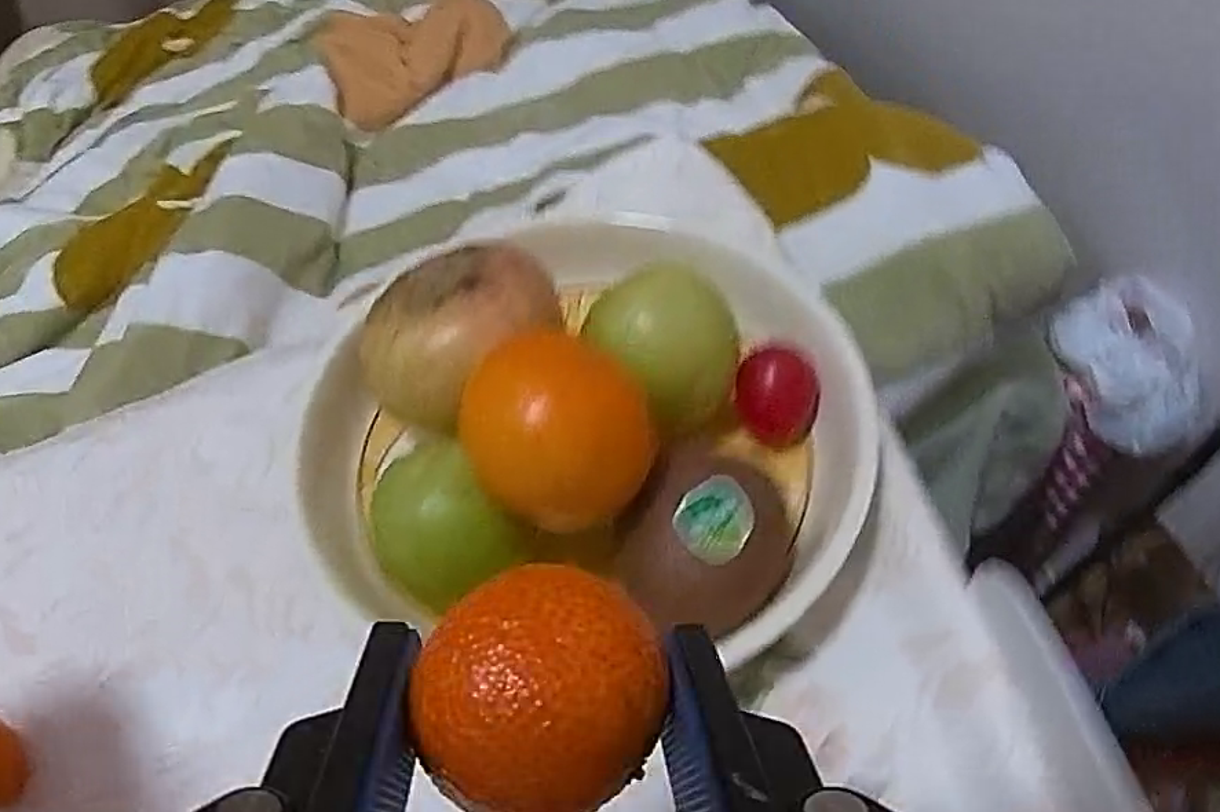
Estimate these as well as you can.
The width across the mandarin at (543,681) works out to 3.4 centimeters.
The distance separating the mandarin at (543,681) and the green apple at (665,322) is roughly 19.0 centimeters.
